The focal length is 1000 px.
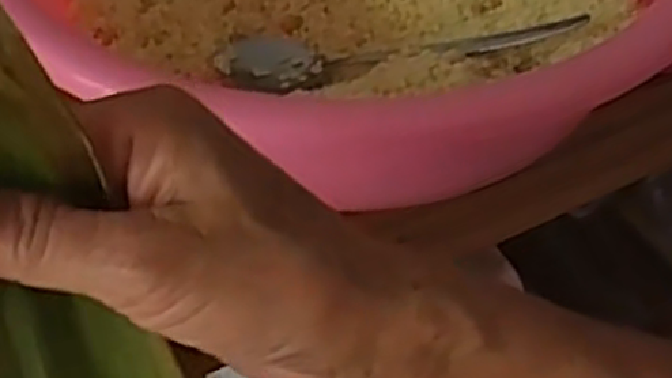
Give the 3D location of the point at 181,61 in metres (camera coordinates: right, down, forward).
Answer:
(-0.082, -0.068, 0.529)

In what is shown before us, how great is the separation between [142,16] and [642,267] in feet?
1.884

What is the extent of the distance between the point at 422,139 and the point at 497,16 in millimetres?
109

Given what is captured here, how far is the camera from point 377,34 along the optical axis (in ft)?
1.643

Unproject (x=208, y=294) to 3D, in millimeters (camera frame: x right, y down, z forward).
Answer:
(-29, 24, 228)

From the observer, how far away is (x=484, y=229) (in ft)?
1.639

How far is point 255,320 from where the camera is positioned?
0.751ft

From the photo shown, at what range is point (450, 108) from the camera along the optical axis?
1.330 feet

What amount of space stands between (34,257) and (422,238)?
0.261 metres

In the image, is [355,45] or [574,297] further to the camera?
[574,297]

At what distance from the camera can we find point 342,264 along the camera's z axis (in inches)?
9.06

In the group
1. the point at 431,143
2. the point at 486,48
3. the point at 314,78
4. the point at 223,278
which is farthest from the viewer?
the point at 314,78

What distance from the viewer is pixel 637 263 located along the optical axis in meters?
0.919

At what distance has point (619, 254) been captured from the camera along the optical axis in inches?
36.56

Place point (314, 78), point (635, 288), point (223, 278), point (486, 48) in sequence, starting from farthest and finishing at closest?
point (635, 288), point (314, 78), point (486, 48), point (223, 278)

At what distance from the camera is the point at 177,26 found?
1.736 ft

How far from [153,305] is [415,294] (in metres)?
0.061

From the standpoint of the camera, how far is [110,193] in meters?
0.243

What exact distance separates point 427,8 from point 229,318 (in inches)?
11.64

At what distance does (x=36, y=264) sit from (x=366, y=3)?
31.1 centimetres

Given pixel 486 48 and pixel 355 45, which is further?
pixel 355 45

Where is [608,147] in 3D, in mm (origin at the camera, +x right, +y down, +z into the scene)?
(144, -22, 526)

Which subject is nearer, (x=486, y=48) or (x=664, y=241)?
(x=486, y=48)
